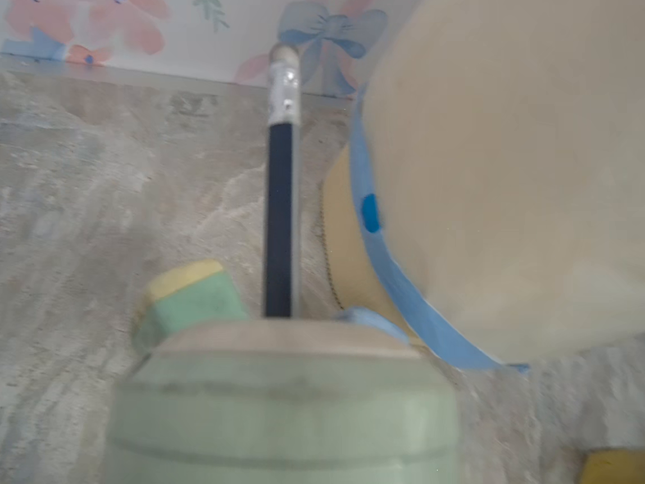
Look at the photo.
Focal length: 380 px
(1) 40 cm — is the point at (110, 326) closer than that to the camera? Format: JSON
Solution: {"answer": true}
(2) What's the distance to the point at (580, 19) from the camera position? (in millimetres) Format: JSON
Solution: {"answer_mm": 185}
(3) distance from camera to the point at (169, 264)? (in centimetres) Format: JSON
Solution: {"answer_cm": 29.4}
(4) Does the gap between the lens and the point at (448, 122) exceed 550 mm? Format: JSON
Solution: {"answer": false}
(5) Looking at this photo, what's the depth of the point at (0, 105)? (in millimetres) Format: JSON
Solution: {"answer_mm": 278}
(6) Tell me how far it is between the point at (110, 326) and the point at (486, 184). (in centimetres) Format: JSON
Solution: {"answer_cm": 26.1}
